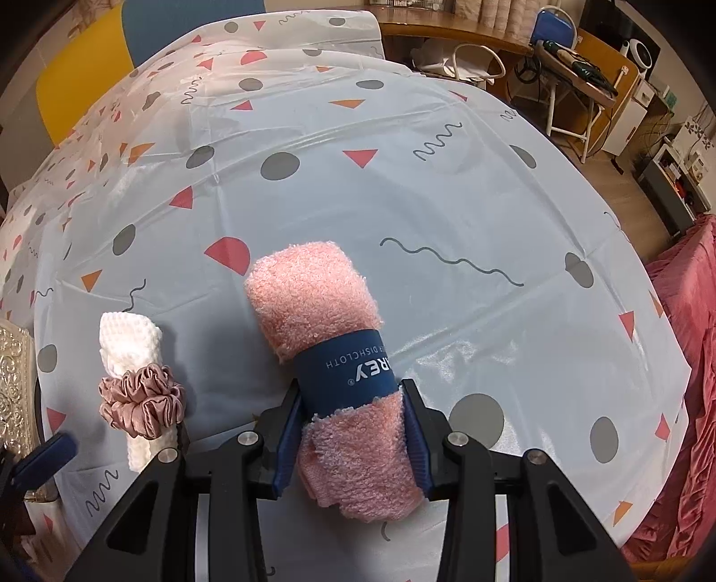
(1) Camera distance of the point at column 446, row 197?
Solution: approx. 6.7 inches
(2) Camera distance of the point at column 515, row 160?
Solution: approx. 7.3 inches
(3) Camera distance of the point at column 219, row 203?
Solution: approx. 7.0 inches
(4) Camera distance of the point at column 360, row 222?
Solution: approx. 6.5 inches
(5) Camera distance of the point at column 458, row 316?
Solution: approx. 5.6 inches
(6) Camera distance of the point at column 176, row 440?
Solution: approx. 4.5 inches
(7) Need depth of the point at column 519, row 266 from the camera.
Solution: approx. 5.9 inches
(8) Report the point-to-point distance between the point at column 519, row 266 and the point at column 515, row 160.
Solution: approx. 4.7 inches
